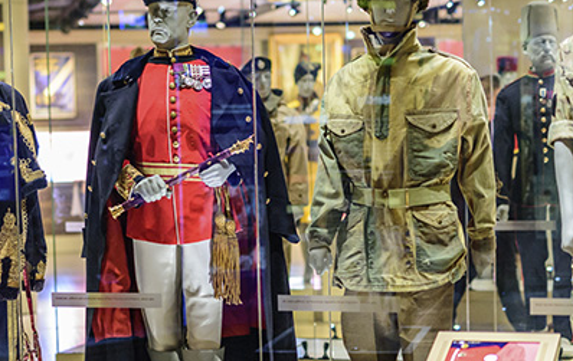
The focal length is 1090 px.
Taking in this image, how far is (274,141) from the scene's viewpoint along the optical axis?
361cm

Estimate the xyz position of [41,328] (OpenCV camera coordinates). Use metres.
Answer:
(-0.87, 0.52, 3.80)

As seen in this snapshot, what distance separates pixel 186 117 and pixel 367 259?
762mm

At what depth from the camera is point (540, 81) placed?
3.36 meters

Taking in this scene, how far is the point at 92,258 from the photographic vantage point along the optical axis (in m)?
3.68

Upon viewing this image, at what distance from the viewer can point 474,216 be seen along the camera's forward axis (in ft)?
10.9

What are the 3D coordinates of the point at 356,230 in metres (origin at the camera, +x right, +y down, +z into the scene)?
(0.22, 0.16, 3.41)

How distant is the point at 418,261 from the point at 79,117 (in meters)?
1.26

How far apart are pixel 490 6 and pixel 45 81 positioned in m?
1.50

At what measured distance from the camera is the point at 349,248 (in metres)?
3.43

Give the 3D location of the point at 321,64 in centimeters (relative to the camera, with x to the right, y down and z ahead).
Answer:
(11, -37, 347)

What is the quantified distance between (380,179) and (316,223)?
0.25 metres

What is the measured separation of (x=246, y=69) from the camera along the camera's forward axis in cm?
358

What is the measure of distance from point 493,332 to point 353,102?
2.76 feet

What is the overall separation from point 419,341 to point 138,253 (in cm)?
98

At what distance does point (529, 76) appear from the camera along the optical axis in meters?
3.37

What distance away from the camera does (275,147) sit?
3.61 meters

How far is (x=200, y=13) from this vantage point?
3600 mm
